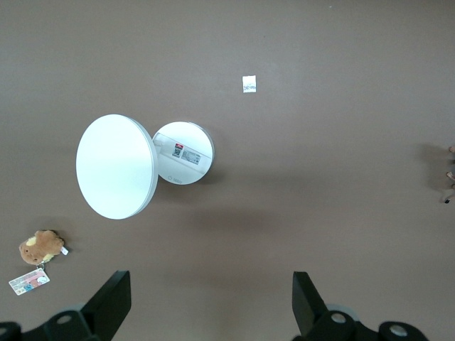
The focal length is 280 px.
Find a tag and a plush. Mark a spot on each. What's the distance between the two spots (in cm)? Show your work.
Tag: at (35, 278), depth: about 60.3 cm
Plush: at (45, 245), depth: about 56.1 cm
Gap across the image: about 9.8 cm
Depth gap = 60.3 - 56.1 = 4.2 cm
Total distance = sqrt(gap across the image^2 + depth gap^2) = sqrt(9.8^2 + 4.2^2) = 10.7 cm
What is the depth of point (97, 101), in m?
0.53
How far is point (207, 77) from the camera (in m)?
0.51
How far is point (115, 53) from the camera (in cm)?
51.2
